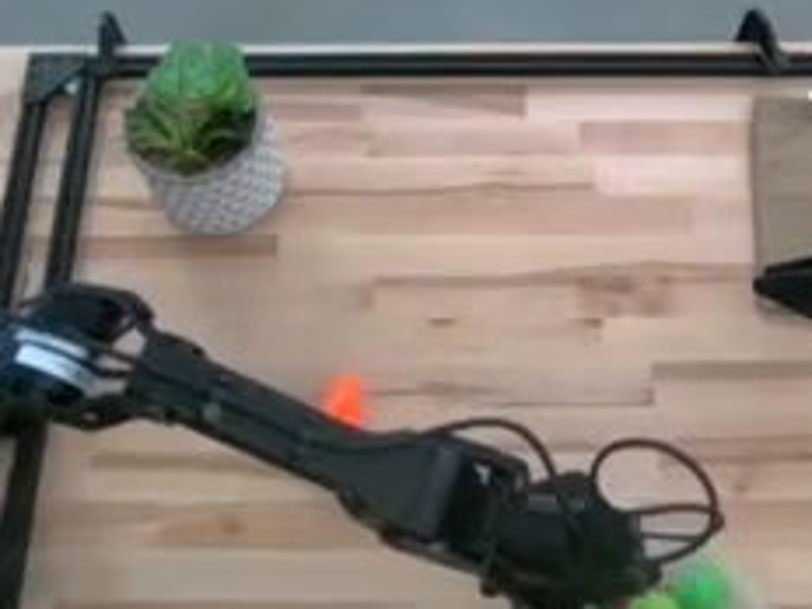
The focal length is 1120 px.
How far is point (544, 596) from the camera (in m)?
0.791
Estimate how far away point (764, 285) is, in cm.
85.8
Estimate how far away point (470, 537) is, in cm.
71.7
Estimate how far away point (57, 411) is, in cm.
68.2
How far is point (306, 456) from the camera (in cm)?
70.1
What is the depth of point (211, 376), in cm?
69.0
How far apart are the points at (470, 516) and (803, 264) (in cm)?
34.8
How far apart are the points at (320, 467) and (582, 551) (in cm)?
17.4
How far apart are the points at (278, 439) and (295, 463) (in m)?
0.019
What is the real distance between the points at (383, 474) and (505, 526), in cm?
8.6
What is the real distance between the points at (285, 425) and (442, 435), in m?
0.107
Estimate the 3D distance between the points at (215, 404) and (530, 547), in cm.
21.8
